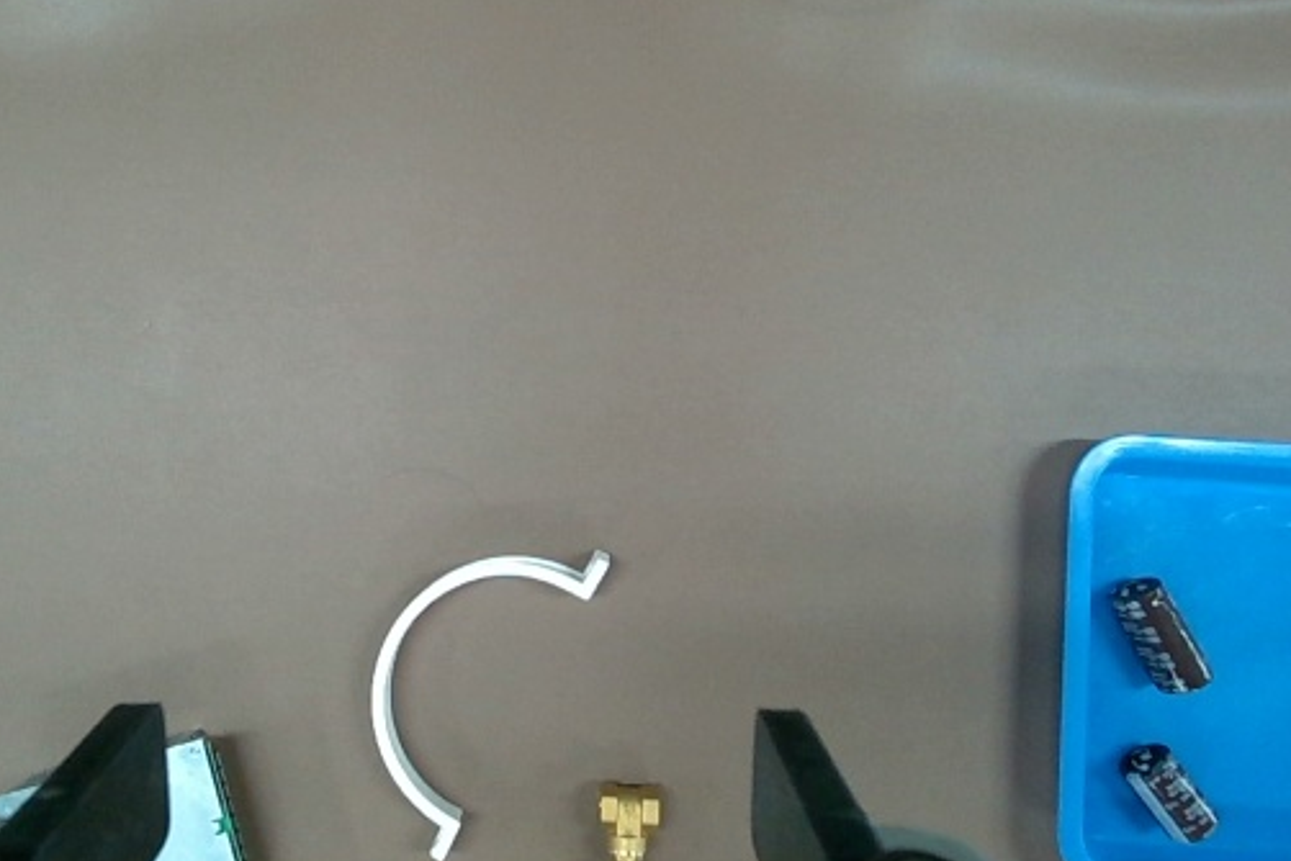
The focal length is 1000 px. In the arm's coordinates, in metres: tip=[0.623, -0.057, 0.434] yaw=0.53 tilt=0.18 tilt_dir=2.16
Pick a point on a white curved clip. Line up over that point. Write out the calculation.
White curved clip: pixel (505, 566)
Spot straight below the gripper: (516, 563)
Error right in the picture ~ -0.006 m
Error up in the picture ~ -0.002 m
Picture right, in the arm's axes = (cos(yaw), sin(yaw)) = (cos(0.53), sin(0.53)) = (0.863, 0.506)
Picture up, in the arm's axes = (-sin(yaw), cos(yaw)) = (-0.506, 0.863)
Move = error right * picture right + error up * picture up = -0.006 * (0.863, 0.506) + (-0.002) * (-0.506, 0.863) = (-0.004, -0.005) m
Target = tip + move = (0.623, -0.057) + (-0.004, -0.005) = (0.619, -0.062) m
Length of the move = sqrt((-0.004)**2 + (-0.005)**2) = 0.006 m
Lined up before the move (within 0.02 m)? 0.006 < 0.02, so yes
